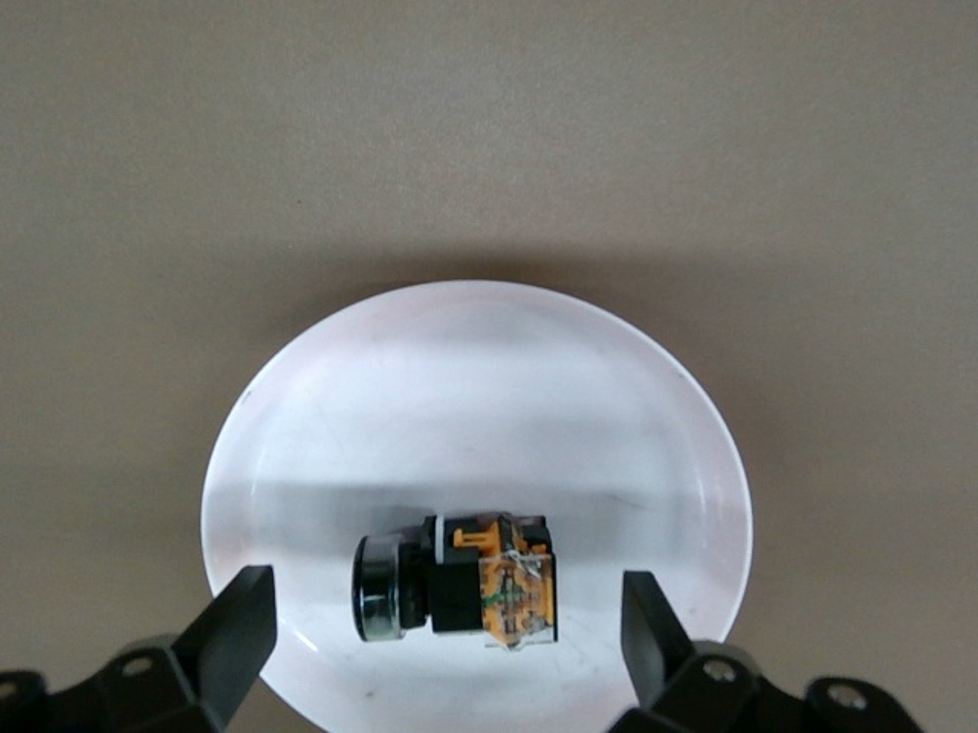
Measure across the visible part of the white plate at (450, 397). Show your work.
Physical size: about 18.4 cm
Edges: (202, 506), (749, 506)
Size in the image = 749 - 202 = 547 px
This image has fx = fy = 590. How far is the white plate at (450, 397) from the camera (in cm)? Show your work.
Distance from the camera = focal length * physical size / size in the image = 590 * 18.4 / 547 = 19.8 cm
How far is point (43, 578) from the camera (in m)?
0.22
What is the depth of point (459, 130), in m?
0.18
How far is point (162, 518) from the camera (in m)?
0.22
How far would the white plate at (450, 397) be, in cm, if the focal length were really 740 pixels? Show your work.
Distance from the camera = focal length * physical size / size in the image = 740 * 18.4 / 547 = 24.9 cm
